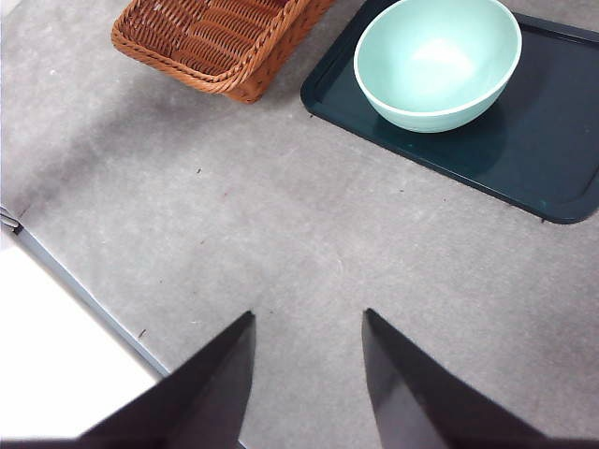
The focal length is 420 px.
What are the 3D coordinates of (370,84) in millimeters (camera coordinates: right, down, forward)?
(50, -110, 335)

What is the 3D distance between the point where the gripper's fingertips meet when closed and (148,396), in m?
0.054

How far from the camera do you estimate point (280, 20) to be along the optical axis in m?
0.373

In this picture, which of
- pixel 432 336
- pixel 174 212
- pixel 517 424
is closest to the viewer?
pixel 517 424

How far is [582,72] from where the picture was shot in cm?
33.5

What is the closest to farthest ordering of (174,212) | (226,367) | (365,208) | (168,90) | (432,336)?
(226,367) → (432,336) → (365,208) → (174,212) → (168,90)

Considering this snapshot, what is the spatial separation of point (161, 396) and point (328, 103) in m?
0.353

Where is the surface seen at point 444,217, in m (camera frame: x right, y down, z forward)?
(0.106, -0.004, 0.325)

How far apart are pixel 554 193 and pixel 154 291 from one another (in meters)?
0.330

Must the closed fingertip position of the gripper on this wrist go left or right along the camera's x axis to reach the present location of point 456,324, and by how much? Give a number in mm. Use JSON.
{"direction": "right", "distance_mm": 102}

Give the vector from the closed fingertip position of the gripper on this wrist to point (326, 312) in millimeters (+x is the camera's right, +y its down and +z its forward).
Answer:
(14, 39, 198)

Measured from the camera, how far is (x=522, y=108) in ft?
1.112

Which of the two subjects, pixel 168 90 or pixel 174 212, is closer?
pixel 174 212

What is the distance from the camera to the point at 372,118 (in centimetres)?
37.6

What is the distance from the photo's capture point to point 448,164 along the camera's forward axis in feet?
1.106

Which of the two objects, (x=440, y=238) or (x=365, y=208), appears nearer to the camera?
(x=440, y=238)

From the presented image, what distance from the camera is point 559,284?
0.285 metres

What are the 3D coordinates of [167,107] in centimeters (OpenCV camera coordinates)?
(-15.2, -12.7, 46.1)

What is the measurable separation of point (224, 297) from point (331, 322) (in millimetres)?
94

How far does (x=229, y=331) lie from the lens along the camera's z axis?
4.20 inches

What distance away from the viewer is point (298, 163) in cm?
38.3

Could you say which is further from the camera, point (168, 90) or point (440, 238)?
point (168, 90)

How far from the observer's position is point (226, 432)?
94mm

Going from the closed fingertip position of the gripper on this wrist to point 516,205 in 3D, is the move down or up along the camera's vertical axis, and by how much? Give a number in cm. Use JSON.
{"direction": "up", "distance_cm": 4.3}

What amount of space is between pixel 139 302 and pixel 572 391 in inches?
13.06

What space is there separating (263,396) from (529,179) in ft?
0.832

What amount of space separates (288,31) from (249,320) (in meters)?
0.350
